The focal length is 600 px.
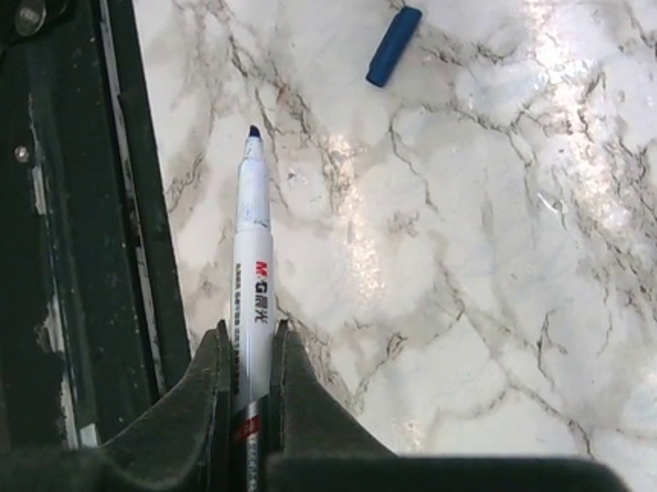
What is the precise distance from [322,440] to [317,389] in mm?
23

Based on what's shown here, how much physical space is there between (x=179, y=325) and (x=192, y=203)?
75 mm

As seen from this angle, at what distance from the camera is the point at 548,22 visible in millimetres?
298

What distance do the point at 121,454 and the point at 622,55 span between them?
11.39 inches

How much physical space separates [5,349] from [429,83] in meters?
0.334

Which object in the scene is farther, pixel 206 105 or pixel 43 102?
pixel 43 102

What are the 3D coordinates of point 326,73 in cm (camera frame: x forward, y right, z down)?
(33.9, -0.1, -9.6)

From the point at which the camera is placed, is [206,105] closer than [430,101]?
No

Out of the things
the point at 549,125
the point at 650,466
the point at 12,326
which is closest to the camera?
the point at 650,466

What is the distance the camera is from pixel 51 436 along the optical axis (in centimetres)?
37.9

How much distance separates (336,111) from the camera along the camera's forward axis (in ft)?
1.097

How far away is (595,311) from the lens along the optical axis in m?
0.276

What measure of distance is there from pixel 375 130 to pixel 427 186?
4.3 cm

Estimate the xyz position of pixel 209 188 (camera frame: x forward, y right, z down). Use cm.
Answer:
(36.0, -7.2, -3.5)

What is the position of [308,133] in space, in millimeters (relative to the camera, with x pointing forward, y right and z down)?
(339, -12, -63)

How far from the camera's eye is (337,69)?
337 mm

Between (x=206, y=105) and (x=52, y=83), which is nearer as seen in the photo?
(x=206, y=105)

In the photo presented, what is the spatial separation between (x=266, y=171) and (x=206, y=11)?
0.263 m

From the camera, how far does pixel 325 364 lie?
0.320 meters

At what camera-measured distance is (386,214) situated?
317 mm

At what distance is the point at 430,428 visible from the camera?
29.6 cm

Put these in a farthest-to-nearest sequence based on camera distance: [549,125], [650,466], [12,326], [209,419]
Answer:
[12,326] → [549,125] → [650,466] → [209,419]

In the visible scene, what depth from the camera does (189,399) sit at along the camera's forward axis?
9.5 cm
